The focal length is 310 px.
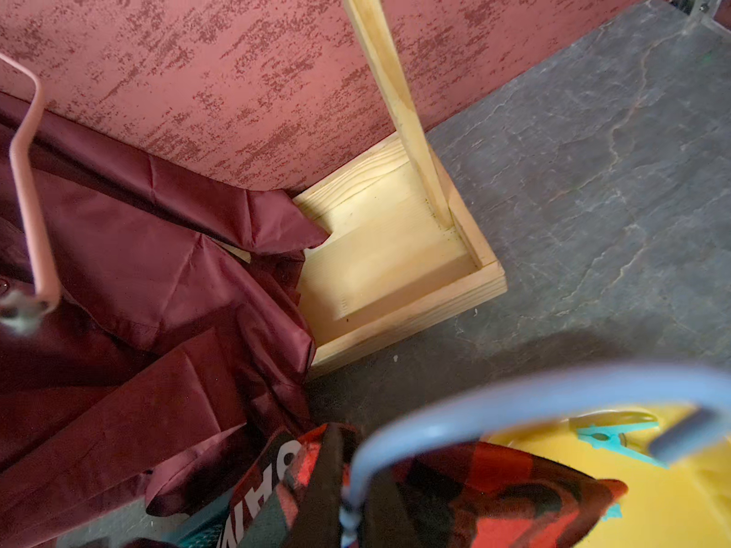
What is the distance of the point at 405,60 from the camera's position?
1.222 ft

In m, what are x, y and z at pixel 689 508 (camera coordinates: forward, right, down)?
(0.246, 0.238, 0.161)

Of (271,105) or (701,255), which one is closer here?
(701,255)

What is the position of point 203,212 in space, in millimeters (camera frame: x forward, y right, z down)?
(388, -212, -75)

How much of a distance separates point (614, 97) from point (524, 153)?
107 millimetres

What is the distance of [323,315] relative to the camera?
429mm

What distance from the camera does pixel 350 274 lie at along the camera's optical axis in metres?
0.434

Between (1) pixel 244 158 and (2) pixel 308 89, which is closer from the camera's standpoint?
(2) pixel 308 89

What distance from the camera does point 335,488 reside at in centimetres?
7.0

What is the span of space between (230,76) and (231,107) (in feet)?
0.117

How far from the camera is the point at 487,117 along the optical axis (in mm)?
432

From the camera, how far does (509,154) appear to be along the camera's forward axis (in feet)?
1.313

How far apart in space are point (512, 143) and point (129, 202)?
474 mm

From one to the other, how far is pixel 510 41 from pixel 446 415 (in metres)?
0.464

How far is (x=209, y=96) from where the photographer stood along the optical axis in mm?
345

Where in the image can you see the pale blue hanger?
(530, 393)

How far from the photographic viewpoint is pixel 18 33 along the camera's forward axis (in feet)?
0.838

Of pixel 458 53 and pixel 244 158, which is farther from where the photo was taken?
pixel 244 158
